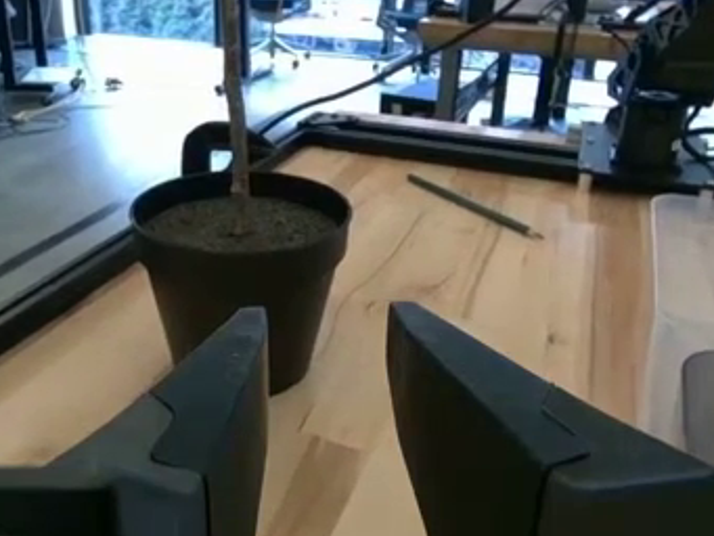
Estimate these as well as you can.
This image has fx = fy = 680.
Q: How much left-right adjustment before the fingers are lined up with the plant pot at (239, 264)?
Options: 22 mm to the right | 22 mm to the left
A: 22 mm to the left
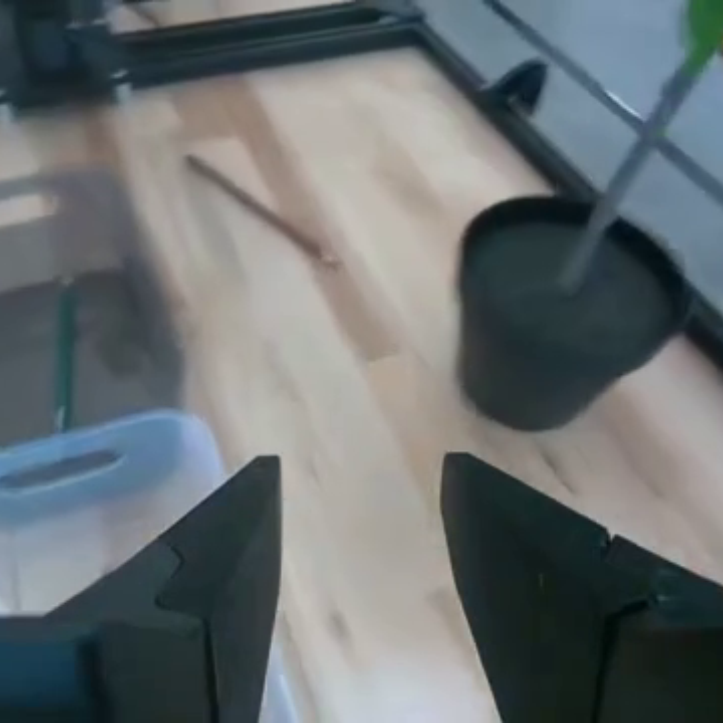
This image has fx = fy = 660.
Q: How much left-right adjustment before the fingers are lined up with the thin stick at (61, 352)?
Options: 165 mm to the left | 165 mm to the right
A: 165 mm to the left
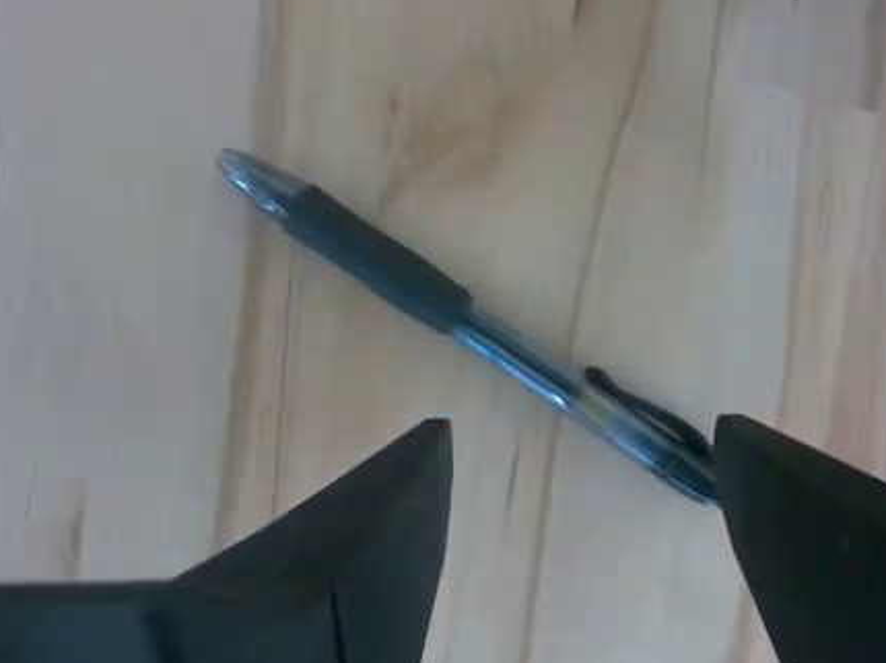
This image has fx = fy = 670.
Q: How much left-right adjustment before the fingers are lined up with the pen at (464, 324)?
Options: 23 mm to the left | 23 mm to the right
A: 23 mm to the left
